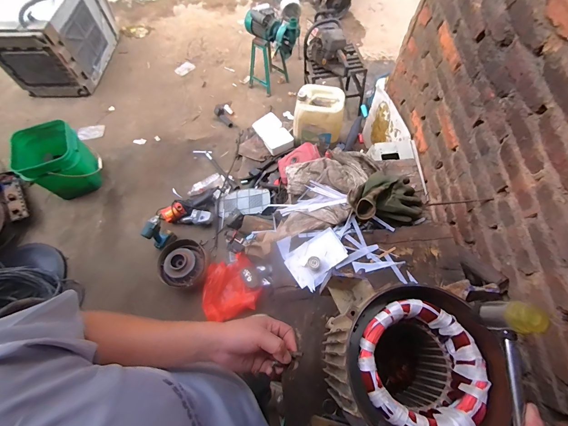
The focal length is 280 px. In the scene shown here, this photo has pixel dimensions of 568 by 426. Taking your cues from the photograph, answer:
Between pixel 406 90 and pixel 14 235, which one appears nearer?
pixel 406 90

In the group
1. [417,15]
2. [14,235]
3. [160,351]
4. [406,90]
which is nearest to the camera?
[160,351]

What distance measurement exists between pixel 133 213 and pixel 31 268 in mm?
559

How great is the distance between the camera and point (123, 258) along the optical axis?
159.9cm

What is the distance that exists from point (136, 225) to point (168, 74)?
4.978ft

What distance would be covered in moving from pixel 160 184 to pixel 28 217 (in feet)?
2.555

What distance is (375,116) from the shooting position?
5.633 ft

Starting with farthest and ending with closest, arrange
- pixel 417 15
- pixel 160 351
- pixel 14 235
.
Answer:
pixel 14 235 > pixel 417 15 > pixel 160 351

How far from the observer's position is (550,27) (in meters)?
0.679

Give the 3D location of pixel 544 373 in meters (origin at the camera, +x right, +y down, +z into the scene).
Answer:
(0.665, 0.410, 0.725)

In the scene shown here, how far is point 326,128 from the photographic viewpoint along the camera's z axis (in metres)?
1.654

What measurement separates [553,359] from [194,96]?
2.557 metres

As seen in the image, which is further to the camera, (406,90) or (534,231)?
(406,90)

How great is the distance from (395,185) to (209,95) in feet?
6.848

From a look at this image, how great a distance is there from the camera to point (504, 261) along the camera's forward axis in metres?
0.846

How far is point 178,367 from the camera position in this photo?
413mm

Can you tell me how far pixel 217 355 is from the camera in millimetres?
406

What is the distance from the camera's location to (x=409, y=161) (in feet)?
2.790

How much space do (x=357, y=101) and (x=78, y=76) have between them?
7.217ft

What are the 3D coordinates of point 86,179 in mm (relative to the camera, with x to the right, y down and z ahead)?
(-1218, -206, 1749)

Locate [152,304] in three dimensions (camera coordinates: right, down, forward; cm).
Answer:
(-67.1, 46.5, 145.0)

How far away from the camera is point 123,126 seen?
7.235 ft
